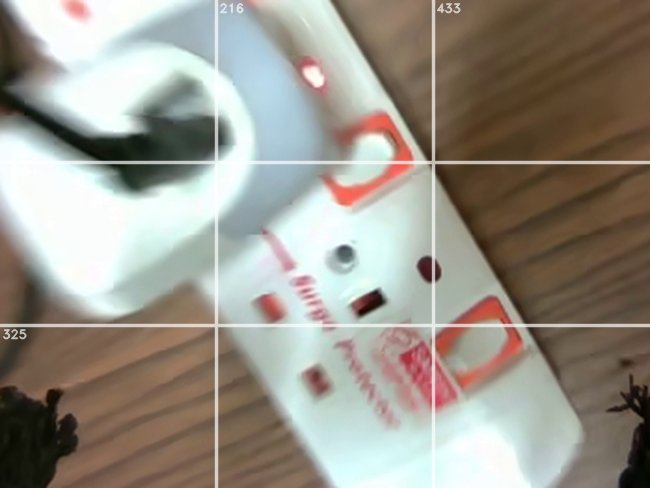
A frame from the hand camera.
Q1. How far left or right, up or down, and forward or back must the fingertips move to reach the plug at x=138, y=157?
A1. Left by 3.1 centimetres / up by 4.0 centimetres / forward by 1.4 centimetres

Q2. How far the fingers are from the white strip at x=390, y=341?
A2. 5.6 centimetres

